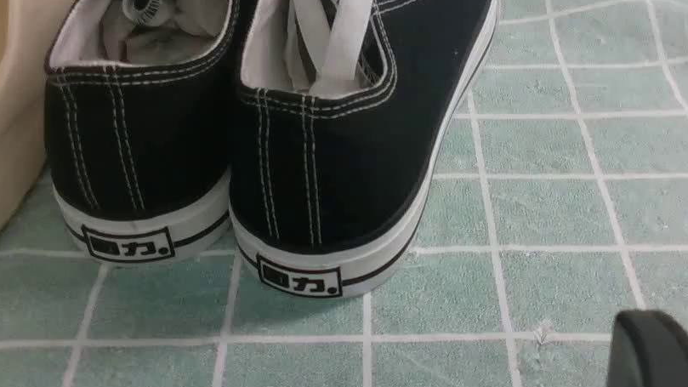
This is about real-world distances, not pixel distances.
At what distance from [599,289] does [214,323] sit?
13.7 centimetres

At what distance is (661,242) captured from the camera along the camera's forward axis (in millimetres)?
291

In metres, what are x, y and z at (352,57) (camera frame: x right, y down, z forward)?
(0.003, -0.040, 0.228)

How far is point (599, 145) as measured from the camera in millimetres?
329

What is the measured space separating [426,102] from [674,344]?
163 millimetres

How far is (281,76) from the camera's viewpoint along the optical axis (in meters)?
0.24

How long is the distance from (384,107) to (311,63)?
0.105ft

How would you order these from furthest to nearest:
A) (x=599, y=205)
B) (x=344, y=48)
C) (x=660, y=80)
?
(x=660, y=80) > (x=599, y=205) > (x=344, y=48)

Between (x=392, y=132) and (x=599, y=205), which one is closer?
(x=392, y=132)

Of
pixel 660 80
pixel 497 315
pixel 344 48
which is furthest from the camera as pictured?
pixel 660 80

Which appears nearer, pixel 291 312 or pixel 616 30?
pixel 291 312

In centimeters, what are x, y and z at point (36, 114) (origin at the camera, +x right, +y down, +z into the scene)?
(-12.4, -3.2, 31.8)

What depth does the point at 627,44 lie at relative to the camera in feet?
1.25

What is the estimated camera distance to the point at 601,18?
15.54 inches

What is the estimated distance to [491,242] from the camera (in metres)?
0.29

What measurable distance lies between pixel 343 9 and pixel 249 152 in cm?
5.1

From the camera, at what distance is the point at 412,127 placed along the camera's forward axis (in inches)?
9.41

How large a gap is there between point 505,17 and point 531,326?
19.4 cm

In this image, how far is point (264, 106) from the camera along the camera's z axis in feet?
0.73

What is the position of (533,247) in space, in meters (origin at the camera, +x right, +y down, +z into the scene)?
(0.072, 0.021, 0.290)

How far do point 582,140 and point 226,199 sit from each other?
16.0 centimetres

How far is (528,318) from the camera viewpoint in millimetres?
267

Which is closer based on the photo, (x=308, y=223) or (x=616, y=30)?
(x=308, y=223)
